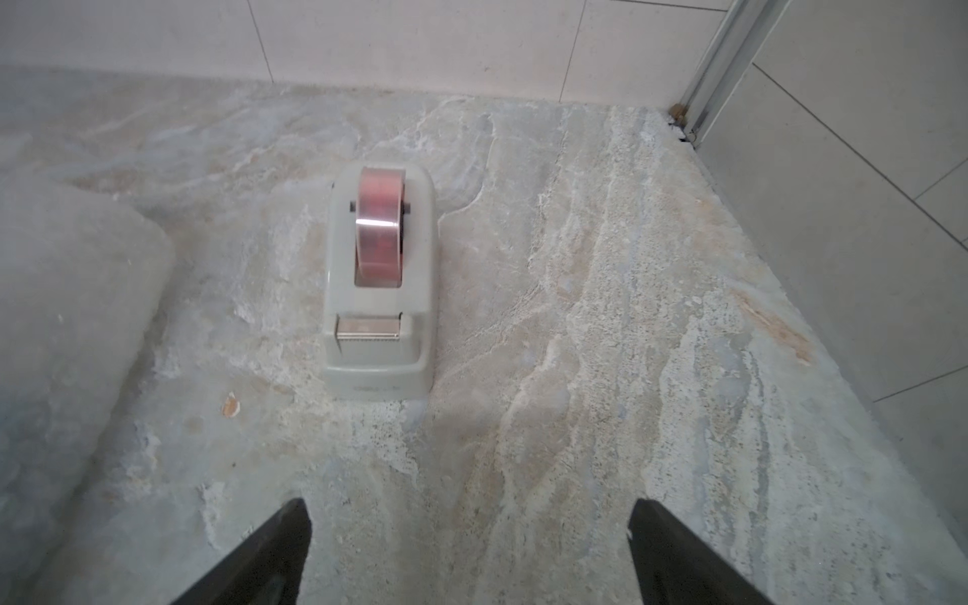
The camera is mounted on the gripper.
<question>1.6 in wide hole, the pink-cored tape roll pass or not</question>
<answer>yes</answer>
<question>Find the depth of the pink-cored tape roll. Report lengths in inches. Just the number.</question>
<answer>6.4</answer>
